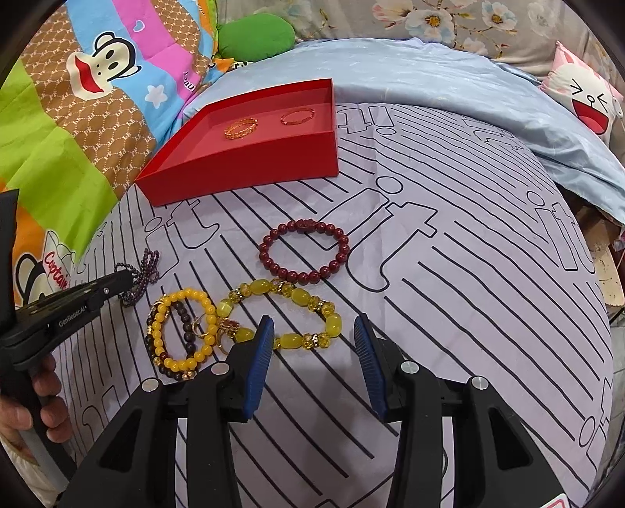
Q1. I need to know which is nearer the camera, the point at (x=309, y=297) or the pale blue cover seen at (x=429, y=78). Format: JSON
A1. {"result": "point at (x=309, y=297)"}

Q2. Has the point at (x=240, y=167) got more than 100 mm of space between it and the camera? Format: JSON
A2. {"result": true}

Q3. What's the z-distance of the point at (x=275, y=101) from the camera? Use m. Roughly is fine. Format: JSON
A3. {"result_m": 0.35}

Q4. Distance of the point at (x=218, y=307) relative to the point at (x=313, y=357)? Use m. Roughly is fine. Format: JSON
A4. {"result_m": 0.08}

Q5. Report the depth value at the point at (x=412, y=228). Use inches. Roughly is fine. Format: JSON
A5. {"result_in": 7}

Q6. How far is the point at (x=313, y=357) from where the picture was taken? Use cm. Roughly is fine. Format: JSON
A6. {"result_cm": 14}

